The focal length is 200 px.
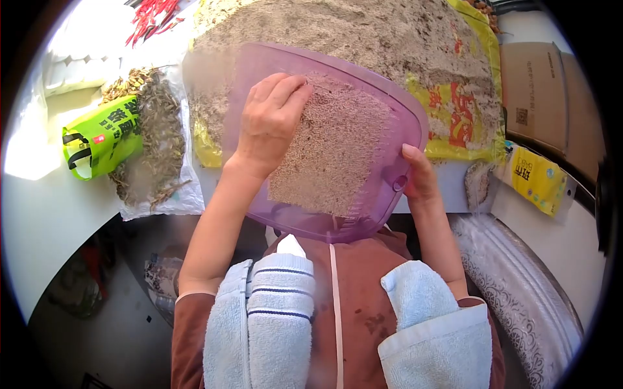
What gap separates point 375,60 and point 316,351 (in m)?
0.541

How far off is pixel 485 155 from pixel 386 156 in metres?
0.534

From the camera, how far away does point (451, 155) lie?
474 millimetres

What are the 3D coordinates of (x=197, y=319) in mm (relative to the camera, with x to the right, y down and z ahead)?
(-131, 136, 185)

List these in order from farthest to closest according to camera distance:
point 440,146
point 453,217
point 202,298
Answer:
point 453,217 → point 440,146 → point 202,298

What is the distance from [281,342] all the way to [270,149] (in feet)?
0.617

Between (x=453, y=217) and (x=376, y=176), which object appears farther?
(x=453, y=217)

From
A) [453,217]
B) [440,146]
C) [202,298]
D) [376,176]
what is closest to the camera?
[202,298]

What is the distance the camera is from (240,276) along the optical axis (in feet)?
0.716

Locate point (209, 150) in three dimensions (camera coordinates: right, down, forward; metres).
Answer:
(-0.253, -0.144, 0.460)

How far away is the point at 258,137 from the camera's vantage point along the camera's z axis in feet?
0.657

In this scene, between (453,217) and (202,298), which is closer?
(202,298)

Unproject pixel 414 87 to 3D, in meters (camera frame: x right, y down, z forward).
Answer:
(0.283, -0.310, 0.403)

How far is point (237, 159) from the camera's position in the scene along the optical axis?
227 mm

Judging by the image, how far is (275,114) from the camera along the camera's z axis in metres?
0.190

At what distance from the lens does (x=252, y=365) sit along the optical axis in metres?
0.115

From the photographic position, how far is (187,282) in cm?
23.8

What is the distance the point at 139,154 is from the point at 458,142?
100.7 cm

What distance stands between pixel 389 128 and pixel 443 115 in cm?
35.8

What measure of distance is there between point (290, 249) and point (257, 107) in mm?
167

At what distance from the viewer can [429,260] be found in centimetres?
28.2

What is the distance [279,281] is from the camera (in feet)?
0.575

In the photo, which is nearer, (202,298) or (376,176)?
(202,298)
